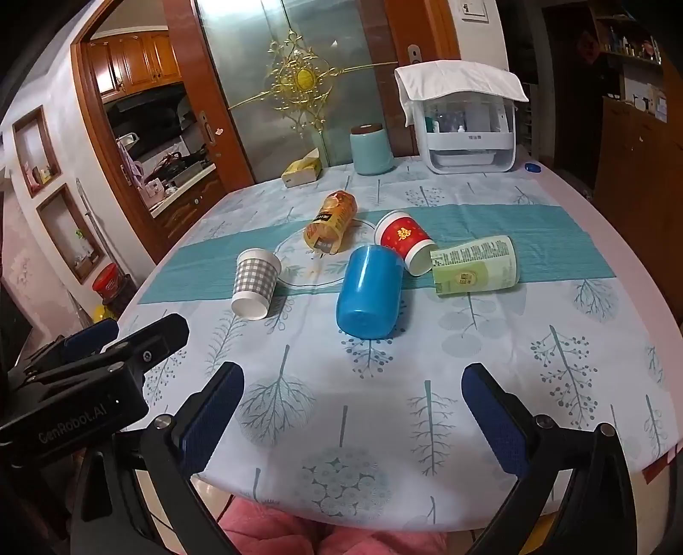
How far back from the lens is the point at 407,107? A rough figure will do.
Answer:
The distance from the camera to the point at 407,107 is 62 centimetres.
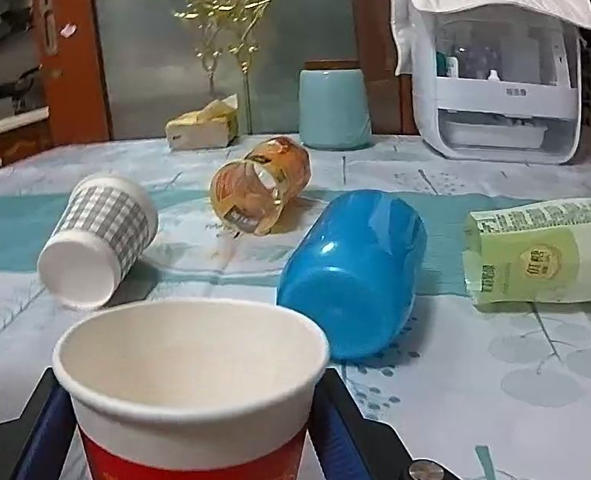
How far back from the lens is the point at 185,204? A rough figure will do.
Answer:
The distance from the camera to the point at 185,204 is 52 centimetres.
